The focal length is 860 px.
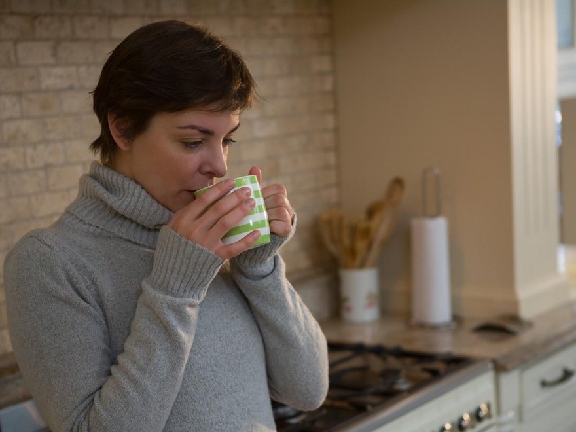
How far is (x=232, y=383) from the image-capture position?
1186mm

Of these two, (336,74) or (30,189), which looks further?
(336,74)

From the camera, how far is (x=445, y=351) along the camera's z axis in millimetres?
2205

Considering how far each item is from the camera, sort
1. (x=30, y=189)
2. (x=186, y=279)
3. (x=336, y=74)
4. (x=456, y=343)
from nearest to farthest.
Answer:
(x=186, y=279)
(x=30, y=189)
(x=456, y=343)
(x=336, y=74)

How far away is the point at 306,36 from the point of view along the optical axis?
2589mm

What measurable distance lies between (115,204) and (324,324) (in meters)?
1.51

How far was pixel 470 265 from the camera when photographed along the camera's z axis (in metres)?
2.51

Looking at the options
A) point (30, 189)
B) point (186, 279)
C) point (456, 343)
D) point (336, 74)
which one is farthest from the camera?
point (336, 74)

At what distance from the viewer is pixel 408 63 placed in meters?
2.55

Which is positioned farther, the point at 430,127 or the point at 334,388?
the point at 430,127

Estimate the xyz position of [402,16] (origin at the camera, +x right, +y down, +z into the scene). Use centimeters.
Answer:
(34, -60, 254)

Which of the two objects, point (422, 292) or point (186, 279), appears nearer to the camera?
point (186, 279)

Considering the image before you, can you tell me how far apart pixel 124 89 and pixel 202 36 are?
125mm

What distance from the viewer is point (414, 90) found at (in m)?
2.55

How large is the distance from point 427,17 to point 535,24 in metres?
0.31

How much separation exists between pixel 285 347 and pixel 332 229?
131 cm

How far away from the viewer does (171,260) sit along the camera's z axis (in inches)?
42.2

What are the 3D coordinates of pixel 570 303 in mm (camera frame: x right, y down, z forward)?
(877, 271, 2643)

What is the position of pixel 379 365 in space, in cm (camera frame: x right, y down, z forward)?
(23, 37, 213)

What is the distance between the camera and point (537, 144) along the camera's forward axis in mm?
2487

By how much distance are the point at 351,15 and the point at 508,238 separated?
839 millimetres

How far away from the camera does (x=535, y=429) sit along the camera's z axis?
2.25 meters

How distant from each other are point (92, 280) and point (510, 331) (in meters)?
1.48
